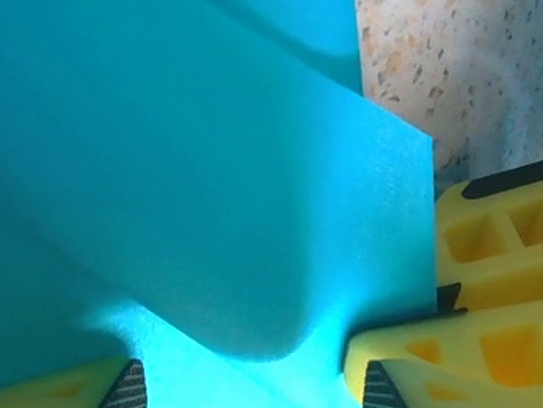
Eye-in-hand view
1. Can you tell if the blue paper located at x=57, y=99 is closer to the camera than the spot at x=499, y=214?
Yep
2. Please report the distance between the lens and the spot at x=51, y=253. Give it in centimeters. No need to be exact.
7
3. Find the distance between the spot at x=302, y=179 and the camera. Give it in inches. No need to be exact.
4
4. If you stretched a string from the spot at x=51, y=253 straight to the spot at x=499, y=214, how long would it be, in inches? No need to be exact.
3
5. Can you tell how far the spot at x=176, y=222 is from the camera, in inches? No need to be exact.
3
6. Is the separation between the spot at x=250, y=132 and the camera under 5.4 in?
Yep
